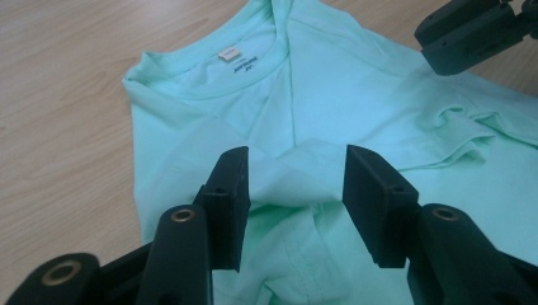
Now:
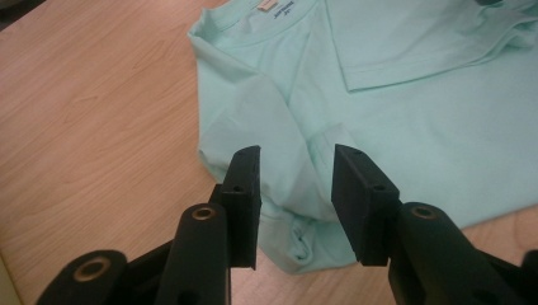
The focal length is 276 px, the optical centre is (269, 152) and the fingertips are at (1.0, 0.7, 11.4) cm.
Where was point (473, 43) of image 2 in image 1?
[432, 144]
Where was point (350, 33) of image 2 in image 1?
[311, 106]
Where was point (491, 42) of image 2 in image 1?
[450, 148]
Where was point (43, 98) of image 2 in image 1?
out of view
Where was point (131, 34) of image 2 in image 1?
[69, 58]
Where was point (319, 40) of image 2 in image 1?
[276, 107]
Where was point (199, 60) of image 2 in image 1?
[137, 108]
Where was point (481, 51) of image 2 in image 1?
[439, 155]
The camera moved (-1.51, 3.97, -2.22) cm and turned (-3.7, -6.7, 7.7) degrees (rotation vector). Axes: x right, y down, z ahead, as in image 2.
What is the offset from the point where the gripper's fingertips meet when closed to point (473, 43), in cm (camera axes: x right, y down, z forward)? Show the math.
Same point in image 1: (432, 144)
Lens distortion: small
With the camera's turn undone = (432, 144) rotated by (3.7, 6.7, -7.7) degrees = (476, 99)
Parallax in y = 99 − 43 = 56 px
Pixels from centre = 99 − 152 = -53 px
Depth = (focal length × move down − pixels from centre × move ahead) ÷ parallax = (276 × 3.97 − (-53) × (-2.22)) ÷ 56 = (1095.72 − 117.66) ÷ 56 = 978.06 ÷ 56 = 17.5 cm
Right of the camera ≈ 13.1 cm
Down from the camera ≈ -7.0 cm
From the fingertips = (right, down, depth) − fingertips = (13.1, -7.0, 17.5) − (1.0, 0.7, 11.4) = (12.1, -7.7, 6.1) cm
Between the fingers? no
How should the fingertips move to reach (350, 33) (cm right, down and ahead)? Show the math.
Same point in image 1: (311, 106)
Lens distortion: small
With the camera's turn undone = (311, 106) rotated by (3.7, 6.7, -7.7) degrees = (337, 78)
Parallax in y = 78 − 33 = 45 px
Pixels from centre = 78 − 152 = -74 px
Depth = (focal length × move down − pixels from centre × move ahead) ÷ parallax = (276 × 3.97 − (-74) × (-2.22)) ÷ 45 = (1095.72 − 164.28) ÷ 45 = 931.44 ÷ 45 = 20.7 cm
Right of the camera = (x − centre x) × depth ÷ focal length = (350 − 269) × 20.7 ÷ 276 = 6.1 cm
Down from the camera = (y − centre y) × depth ÷ focal length = (33 − 152) × 20.7 ÷ 276 = -8.9 cm
From the fingertips = (right, down, depth) − fingertips = (6.1, -8.9, 20.7) − (1.0, 0.7, 11.4) = (5.1, -9.6, 9.3) cm
Between the fingers? no
